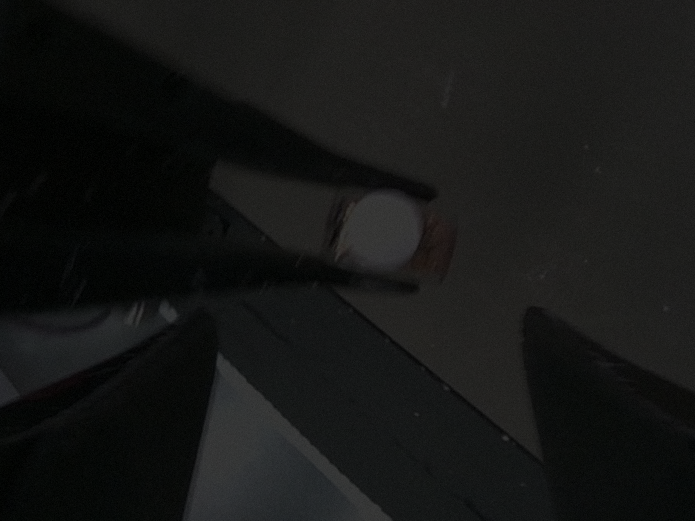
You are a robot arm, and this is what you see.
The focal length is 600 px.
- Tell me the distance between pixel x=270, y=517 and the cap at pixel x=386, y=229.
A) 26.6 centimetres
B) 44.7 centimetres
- B
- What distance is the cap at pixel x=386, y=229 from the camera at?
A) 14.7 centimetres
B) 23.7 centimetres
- A
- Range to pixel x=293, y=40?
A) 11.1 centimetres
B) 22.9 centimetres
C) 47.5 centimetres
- C
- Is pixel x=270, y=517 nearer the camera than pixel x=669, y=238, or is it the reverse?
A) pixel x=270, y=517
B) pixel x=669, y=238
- B
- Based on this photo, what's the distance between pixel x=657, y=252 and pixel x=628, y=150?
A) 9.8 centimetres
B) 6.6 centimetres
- B
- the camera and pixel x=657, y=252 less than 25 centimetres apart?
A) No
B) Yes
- A
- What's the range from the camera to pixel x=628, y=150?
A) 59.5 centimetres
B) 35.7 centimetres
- B
